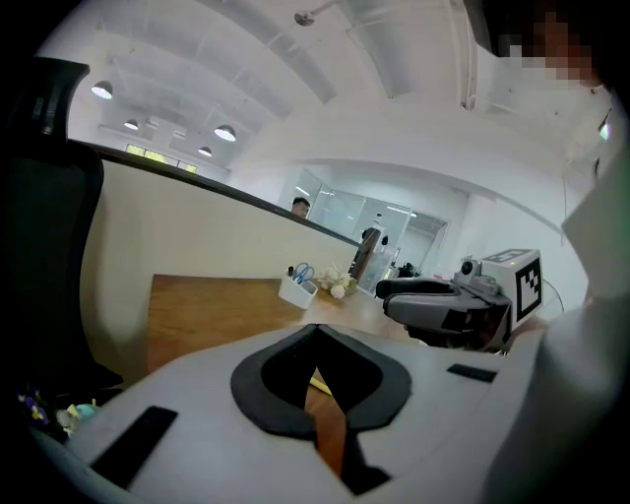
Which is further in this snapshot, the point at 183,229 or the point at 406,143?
the point at 406,143

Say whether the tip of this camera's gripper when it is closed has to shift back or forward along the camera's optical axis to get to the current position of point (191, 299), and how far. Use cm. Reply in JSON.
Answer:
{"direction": "forward", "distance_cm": 17.8}

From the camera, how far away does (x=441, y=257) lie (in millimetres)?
2336

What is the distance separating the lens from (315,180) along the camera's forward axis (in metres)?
3.52

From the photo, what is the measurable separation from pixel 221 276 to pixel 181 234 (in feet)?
0.59

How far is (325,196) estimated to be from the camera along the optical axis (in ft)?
12.66

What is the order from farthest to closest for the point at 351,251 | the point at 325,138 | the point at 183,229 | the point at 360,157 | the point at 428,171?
the point at 325,138 → the point at 360,157 → the point at 428,171 → the point at 351,251 → the point at 183,229

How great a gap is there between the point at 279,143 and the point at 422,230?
3.93m

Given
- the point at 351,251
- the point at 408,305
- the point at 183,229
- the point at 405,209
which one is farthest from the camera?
the point at 405,209

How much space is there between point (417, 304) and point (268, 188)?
133.94 inches

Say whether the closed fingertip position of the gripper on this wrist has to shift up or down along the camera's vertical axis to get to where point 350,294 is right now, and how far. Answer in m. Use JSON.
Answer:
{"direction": "down", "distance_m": 0.176}

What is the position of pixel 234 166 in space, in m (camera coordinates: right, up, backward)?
(-2.381, 2.537, -3.736)

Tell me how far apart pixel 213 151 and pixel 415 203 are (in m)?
5.38

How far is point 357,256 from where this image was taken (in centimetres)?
166.9

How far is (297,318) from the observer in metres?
0.41

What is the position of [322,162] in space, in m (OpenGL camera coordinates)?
(0.112, 1.481, -2.240)

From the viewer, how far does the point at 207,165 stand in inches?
132.82

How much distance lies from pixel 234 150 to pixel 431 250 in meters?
6.08

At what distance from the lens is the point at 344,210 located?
371.4cm

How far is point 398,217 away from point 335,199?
1.67 meters

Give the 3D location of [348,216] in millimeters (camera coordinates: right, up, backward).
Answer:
(838, 922, -3640)

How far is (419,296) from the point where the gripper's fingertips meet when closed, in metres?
0.09

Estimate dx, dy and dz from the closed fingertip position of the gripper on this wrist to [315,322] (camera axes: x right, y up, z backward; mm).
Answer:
(-8, -157, -315)

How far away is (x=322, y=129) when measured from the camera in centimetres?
217.1

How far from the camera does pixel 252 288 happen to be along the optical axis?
1.511ft

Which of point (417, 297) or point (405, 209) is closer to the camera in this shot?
point (417, 297)
